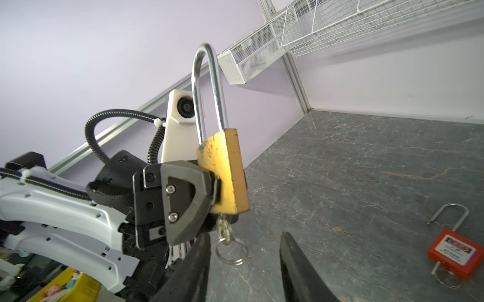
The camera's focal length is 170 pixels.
Operator: Does the ray from the fingers go within 0.025 m of the padlock at pixel (219, 157)? Write 1 for yes and 0 for no.
Robot: 0
Operator: Tool tip moves 0.063 m along its heading. Still short of the padlock at pixel (219, 157) afterwards? Write 1 for yes and 0 for no.
Robot: 0
